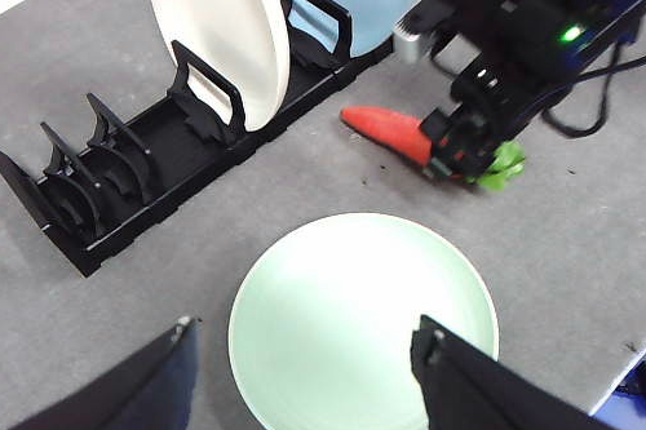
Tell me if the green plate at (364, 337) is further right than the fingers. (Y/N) Y
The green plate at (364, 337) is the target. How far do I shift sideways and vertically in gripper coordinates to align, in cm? Move the gripper 4.6 centimetres to the right and 17.7 centimetres down.
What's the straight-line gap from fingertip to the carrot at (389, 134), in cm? 43.7 centimetres in a straight line.
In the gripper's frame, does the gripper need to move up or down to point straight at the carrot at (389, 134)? In the gripper's frame, the vertical direction toward the carrot at (389, 134) is down.
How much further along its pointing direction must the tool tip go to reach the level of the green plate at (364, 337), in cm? 28.2 centimetres ahead.
